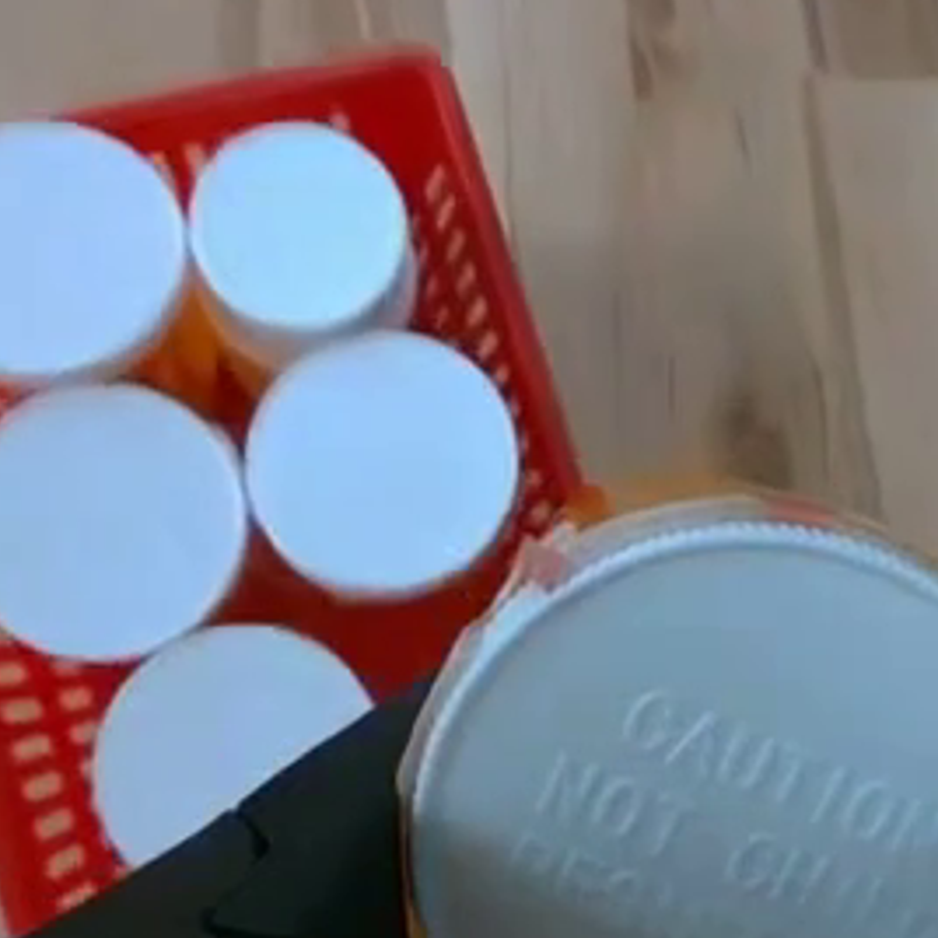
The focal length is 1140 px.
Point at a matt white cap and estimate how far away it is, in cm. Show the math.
Position in the image: (246, 691)
Endpoints: (95, 802), (314, 645)
Span in the image = sqrt((314 - 95)**2 + (802 - 645)**2) = 269 px
True span ~ 4.1 cm
Depth = focal length * true span / span in the image = 1140 * 4.1 / 269 = 17.4 cm
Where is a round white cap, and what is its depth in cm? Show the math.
Position in the image: (379, 446)
Endpoints: (250, 465), (516, 465)
Span in the image = 516 - 250 = 266 px
True span ~ 4.4 cm
Depth = focal length * true span / span in the image = 1140 * 4.4 / 266 = 18.9 cm
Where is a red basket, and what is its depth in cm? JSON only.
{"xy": [22, 701], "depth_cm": 18.9}
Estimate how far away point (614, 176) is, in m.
0.280
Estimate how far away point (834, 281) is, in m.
0.289
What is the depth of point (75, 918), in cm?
6.1
